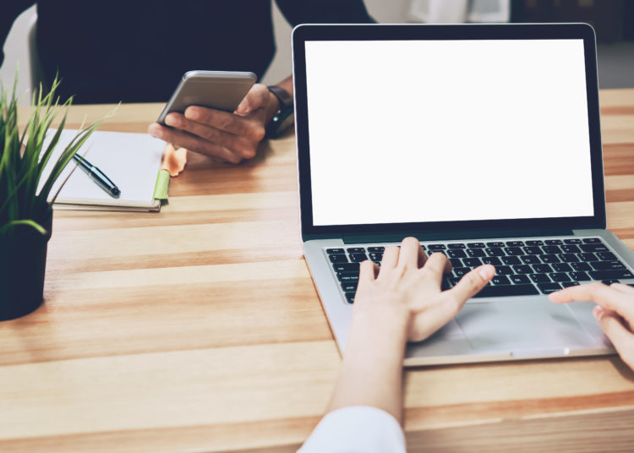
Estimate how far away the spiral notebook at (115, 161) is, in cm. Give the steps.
Endpoints: (45, 166), (158, 174)
True size ≈ 16.7 cm
Apparent size = √((158 - 45)² + (174 - 166)²) = 113 px
Focal length ≈ 550 px
Distance from the camera = focal length · true size / apparent size = 550 · 16.7 / 113 = 81.3 cm
